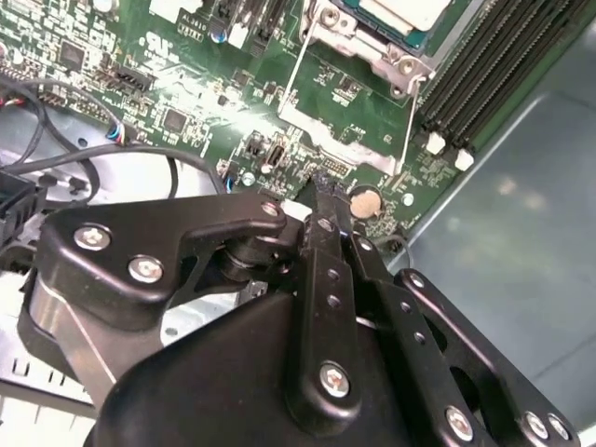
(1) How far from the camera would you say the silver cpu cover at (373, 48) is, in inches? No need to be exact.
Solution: around 7 inches
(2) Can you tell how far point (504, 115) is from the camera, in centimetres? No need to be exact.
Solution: around 20 centimetres
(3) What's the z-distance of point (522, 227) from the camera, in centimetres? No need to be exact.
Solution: around 17 centimetres
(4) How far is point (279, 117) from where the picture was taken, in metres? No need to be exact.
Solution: around 0.21 metres
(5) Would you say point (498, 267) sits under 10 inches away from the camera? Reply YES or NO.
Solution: YES
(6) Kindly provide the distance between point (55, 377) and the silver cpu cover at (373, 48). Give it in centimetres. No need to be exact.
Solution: around 24 centimetres
